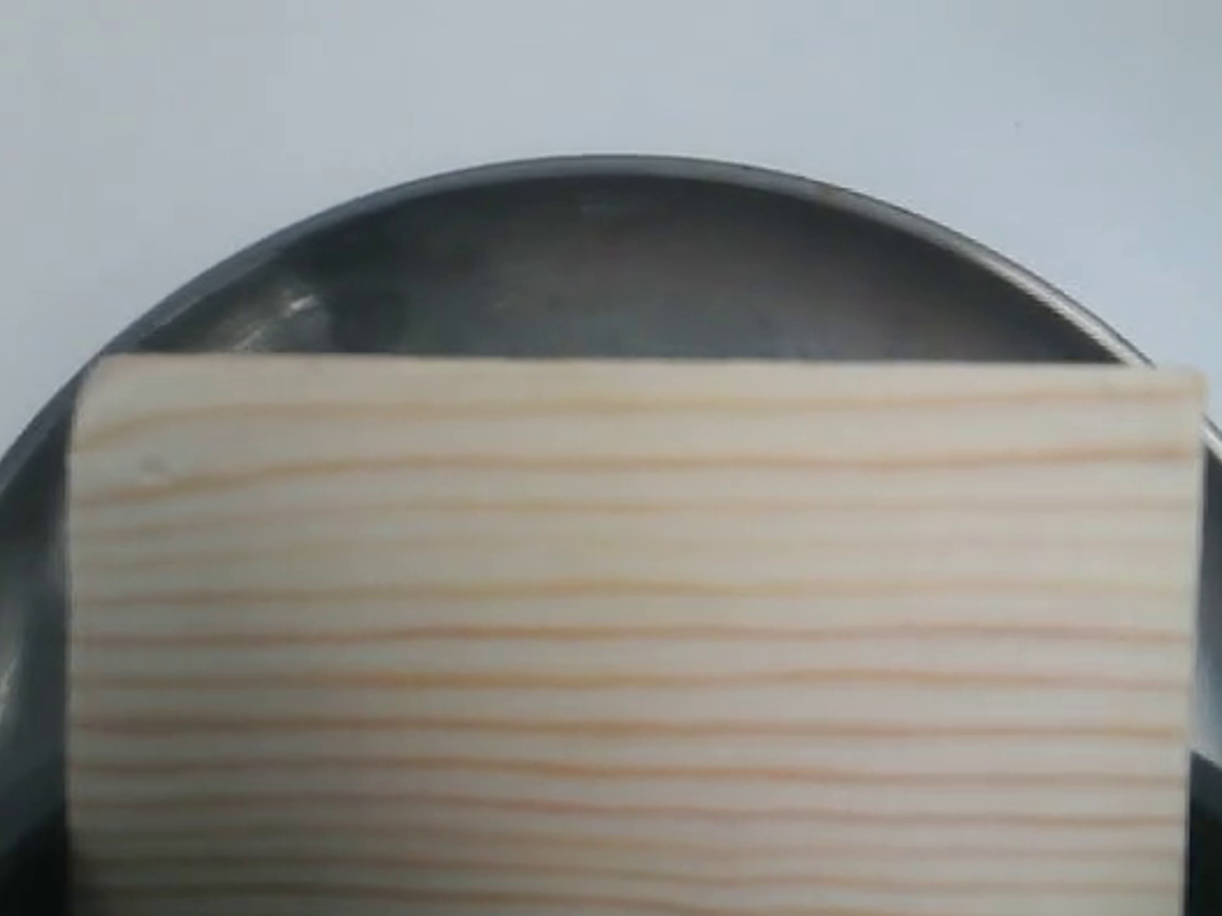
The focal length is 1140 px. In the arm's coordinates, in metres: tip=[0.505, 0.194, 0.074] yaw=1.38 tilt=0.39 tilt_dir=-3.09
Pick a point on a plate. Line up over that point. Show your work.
Plate: pixel (571, 242)
Where the gripper would land: (631, 831)
Gap right in the picture ~ -0.017 m
Gap up in the picture ~ 0.083 m
Picture right, in the arm's axes = (cos(yaw), sin(yaw)) = (cos(1.38), sin(1.38)) = (0.190, 0.982)
Picture up, in the arm's axes = (-sin(yaw), cos(yaw)) = (-0.982, 0.190)
Move = gap right * picture right + gap up * picture up = -0.017 * (0.190, 0.982) + 0.083 * (-0.982, 0.190) = (-0.085, -0.001) m
Goal = tip + move = (0.505, 0.194) + (-0.085, -0.001) = (0.420, 0.193) m
Distance to move = sqrt((-0.085)**2 + (-0.001)**2) = 0.085 m
Lined up to begin with (within 0.02 m)? 0.085 >= 0.02, so no
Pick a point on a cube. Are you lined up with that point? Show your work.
Cube: pixel (629, 722)
Where the gripper would land: (631, 831)
Gap right in the picture ~ 0.002 m
Gap up in the picture ~ 0.019 m
Picture right, in the arm's axes = (cos(yaw), sin(yaw)) = (cos(1.38), sin(1.38)) = (0.190, 0.982)
Picture up, in the arm's axes = (-sin(yaw), cos(yaw)) = (-0.982, 0.190)
Move = gap right * picture right + gap up * picture up = 0.002 * (0.190, 0.982) + 0.019 * (-0.982, 0.190) = (-0.018, 0.006) m
Goal = tip + move = (0.505, 0.194) + (-0.018, 0.006) = (0.487, 0.200) m
Distance to move = sqrt((-0.018)**2 + 0.006**2) = 0.019 m
Lined up (within 0.02 m)? 0.019 < 0.02, so yes
